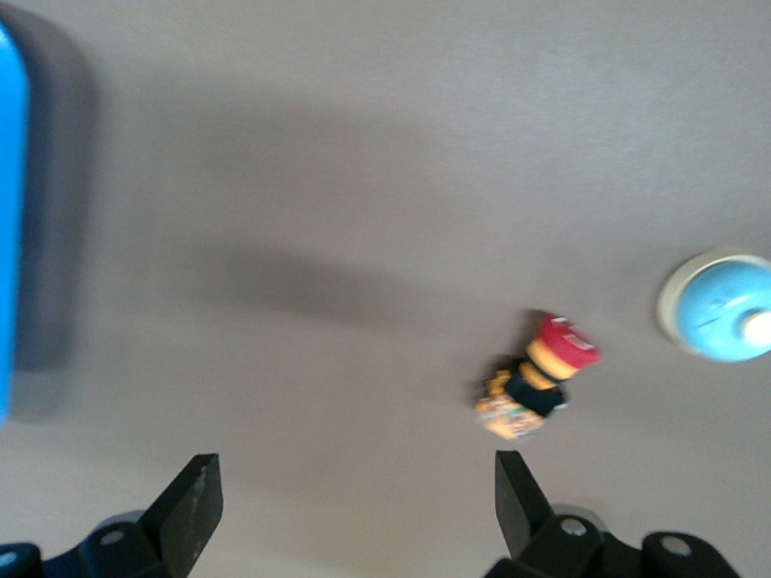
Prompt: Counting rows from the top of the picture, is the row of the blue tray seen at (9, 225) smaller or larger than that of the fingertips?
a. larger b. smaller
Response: b

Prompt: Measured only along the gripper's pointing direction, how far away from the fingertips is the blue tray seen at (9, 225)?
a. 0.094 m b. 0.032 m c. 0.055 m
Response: a

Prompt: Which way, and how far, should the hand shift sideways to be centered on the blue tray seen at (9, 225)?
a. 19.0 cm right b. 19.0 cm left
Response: b

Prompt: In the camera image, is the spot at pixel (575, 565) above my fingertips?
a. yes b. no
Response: b

